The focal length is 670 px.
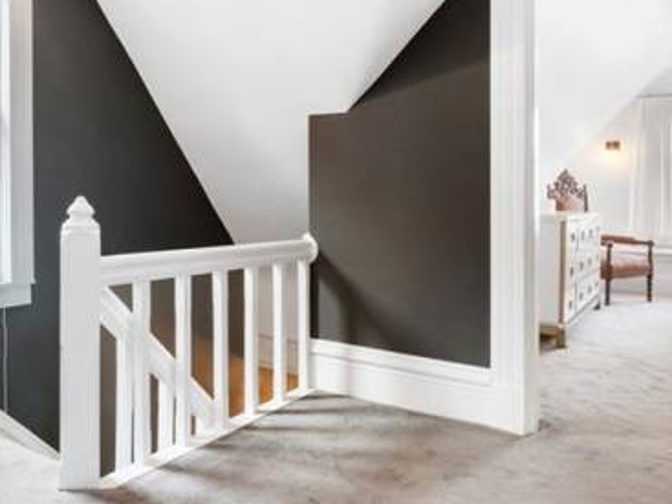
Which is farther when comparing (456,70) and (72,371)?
(456,70)

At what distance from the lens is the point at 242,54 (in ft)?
9.52

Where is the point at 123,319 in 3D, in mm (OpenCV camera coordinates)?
(-713, 228, 2160)

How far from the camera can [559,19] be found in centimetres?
477

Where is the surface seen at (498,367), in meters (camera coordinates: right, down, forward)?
(0.57, 0.42, 2.74)

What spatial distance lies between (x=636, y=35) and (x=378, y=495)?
4892 millimetres

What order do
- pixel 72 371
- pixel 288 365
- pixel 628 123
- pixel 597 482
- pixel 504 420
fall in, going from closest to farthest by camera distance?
1. pixel 72 371
2. pixel 597 482
3. pixel 504 420
4. pixel 288 365
5. pixel 628 123

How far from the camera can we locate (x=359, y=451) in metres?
2.42

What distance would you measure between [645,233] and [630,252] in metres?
1.48

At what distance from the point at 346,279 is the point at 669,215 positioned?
646cm

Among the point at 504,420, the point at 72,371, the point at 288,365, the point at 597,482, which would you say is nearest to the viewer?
the point at 72,371

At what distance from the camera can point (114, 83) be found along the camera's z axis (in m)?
3.05

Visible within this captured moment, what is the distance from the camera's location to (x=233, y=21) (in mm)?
2772

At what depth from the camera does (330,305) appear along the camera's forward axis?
122 inches

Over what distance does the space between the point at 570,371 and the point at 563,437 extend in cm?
110

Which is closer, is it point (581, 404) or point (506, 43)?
point (506, 43)

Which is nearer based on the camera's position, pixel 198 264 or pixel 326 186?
pixel 198 264

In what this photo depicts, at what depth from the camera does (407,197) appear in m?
2.88

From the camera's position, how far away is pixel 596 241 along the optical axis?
224 inches

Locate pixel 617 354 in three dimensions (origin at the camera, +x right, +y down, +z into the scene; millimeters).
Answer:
(1477, 539, 4182)

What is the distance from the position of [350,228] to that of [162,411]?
44.1 inches

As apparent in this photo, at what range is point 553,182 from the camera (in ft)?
24.7

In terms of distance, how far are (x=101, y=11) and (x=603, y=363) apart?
10.3 feet
